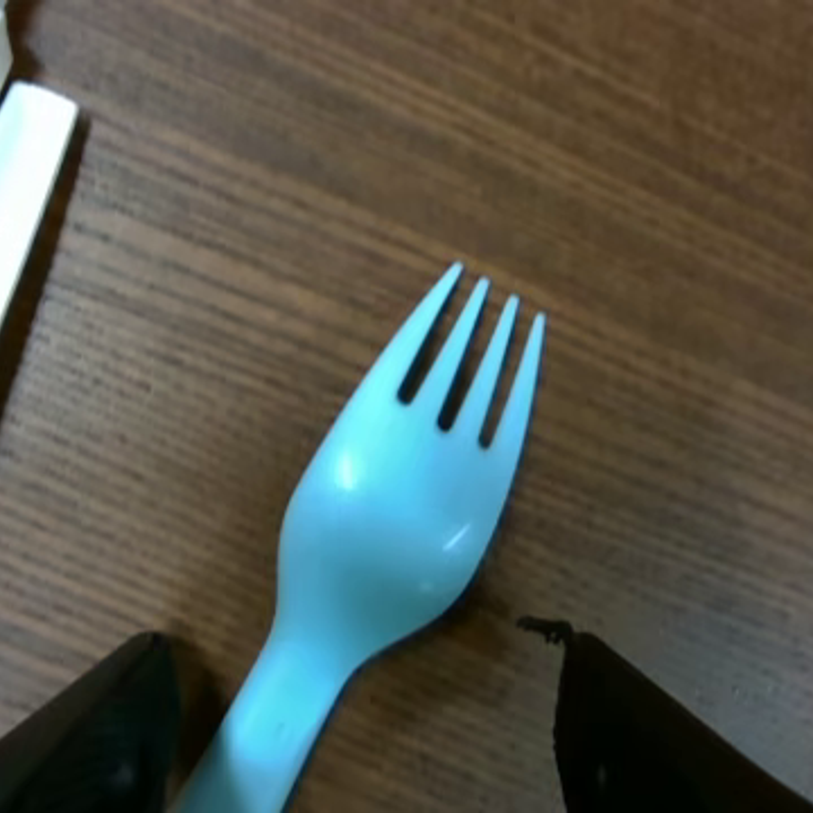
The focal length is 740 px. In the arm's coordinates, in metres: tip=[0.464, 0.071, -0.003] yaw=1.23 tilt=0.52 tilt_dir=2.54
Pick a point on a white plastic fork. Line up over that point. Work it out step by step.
White plastic fork: pixel (403, 488)
Spot straight below the gripper: (359, 656)
Gap right in the image ≈ 0.006 m
Gap up in the image ≈ 0.023 m
Image right, in the arm's axes = (cos(yaw), sin(yaw)) = (cos(1.23), sin(1.23)) = (0.334, 0.942)
Image up, in the arm's axes = (-sin(yaw), cos(yaw)) = (-0.942, 0.334)
Move = gap right × image right + gap up × image up = 0.006 × (0.334, 0.942) + 0.023 × (-0.942, 0.334) = (-0.020, 0.013) m
Target = tip + move = (0.464, 0.071) + (-0.020, 0.013) = (0.444, 0.084) m
Length of the move = √((-0.020)² + 0.013²) = 0.024 m
Lined up already (within 0.02 m)? 0.024 ≥ 0.02, so no
